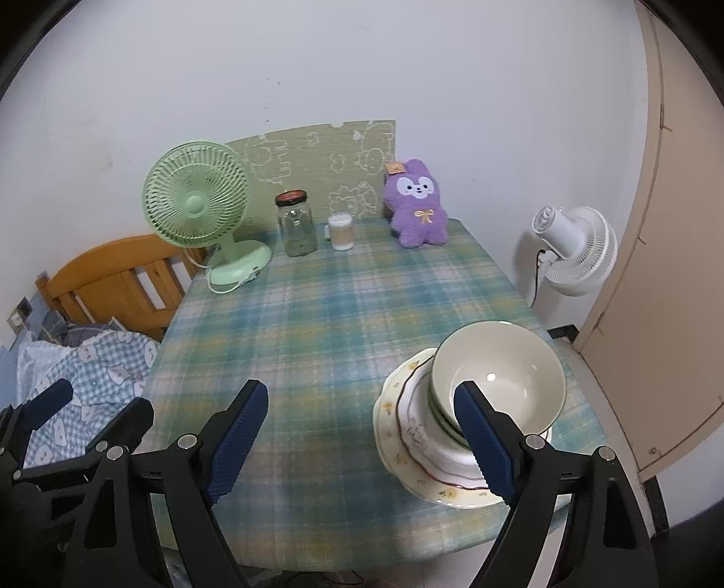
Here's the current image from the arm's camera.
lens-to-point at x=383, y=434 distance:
10.9in.
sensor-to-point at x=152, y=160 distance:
20.1in.
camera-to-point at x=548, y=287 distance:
39.9in.
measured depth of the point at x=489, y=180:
26.7in.
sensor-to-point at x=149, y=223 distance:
15.8in.
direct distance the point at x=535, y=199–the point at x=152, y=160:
45.0in.
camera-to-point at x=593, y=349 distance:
41.7in.
